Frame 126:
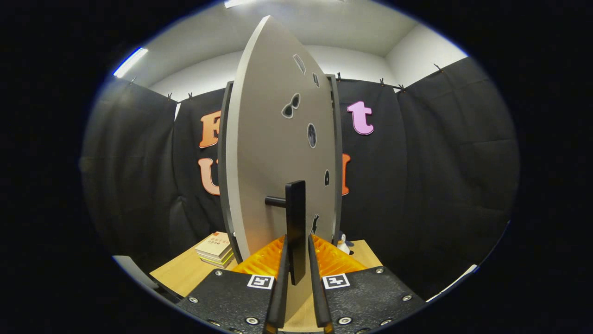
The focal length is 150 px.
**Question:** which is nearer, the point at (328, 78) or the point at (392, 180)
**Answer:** The point at (328, 78)

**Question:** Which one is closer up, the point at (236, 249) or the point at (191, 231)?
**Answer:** The point at (236, 249)

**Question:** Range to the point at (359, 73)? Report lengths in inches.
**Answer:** Roughly 47 in

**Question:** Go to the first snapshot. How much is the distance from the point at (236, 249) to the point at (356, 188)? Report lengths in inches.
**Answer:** Roughly 32 in

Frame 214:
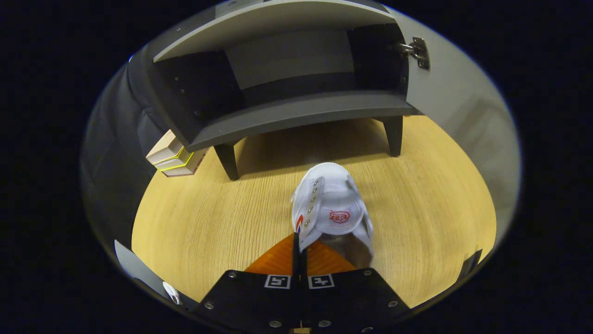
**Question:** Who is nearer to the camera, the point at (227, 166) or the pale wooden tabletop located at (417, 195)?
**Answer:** The pale wooden tabletop located at (417, 195)

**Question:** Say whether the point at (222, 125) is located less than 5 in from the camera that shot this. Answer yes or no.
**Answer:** No

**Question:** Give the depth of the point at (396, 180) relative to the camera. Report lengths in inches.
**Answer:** Roughly 8 in

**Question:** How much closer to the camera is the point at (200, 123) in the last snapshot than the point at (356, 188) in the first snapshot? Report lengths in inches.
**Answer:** 30 in

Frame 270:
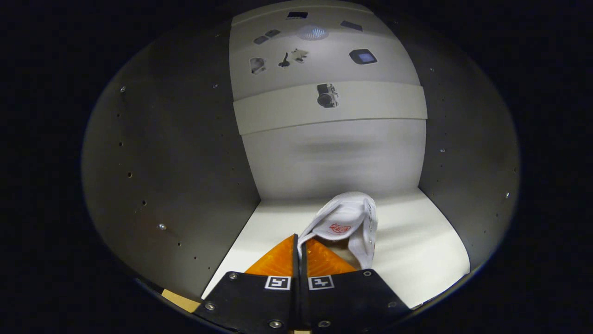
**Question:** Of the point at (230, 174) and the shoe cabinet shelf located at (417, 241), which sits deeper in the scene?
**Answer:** The point at (230, 174)

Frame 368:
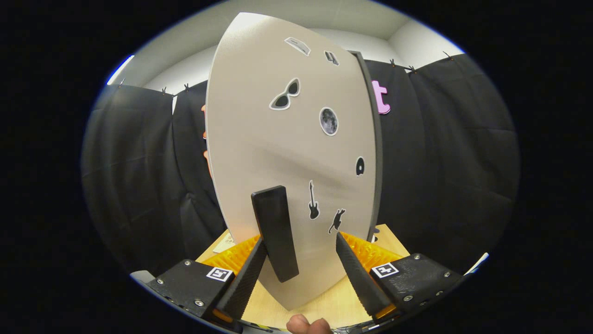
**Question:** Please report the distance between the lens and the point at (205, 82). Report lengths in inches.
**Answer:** Roughly 32 in

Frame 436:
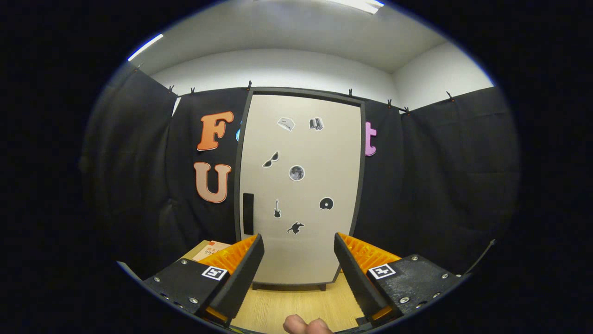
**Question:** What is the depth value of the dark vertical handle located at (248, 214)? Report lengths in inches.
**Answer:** Roughly 16 in

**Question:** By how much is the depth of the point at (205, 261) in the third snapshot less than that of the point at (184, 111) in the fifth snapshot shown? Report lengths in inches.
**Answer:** 29 in

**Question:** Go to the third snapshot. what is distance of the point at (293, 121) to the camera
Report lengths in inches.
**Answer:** Roughly 9 in

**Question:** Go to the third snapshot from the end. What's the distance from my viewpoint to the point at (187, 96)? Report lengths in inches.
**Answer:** Roughly 5 in

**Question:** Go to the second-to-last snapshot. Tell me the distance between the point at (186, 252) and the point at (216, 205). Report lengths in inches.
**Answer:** Roughly 22 in

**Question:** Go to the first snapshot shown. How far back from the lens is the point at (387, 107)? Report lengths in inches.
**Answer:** Roughly 37 in

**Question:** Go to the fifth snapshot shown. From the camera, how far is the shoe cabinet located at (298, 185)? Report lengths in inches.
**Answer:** Roughly 17 in

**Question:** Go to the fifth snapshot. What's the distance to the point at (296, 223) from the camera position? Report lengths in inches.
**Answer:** Roughly 17 in

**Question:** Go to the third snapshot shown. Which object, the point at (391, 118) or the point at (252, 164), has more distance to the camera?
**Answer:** The point at (252, 164)

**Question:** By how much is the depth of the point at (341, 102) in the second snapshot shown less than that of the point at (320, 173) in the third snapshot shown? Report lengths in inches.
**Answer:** 4 in

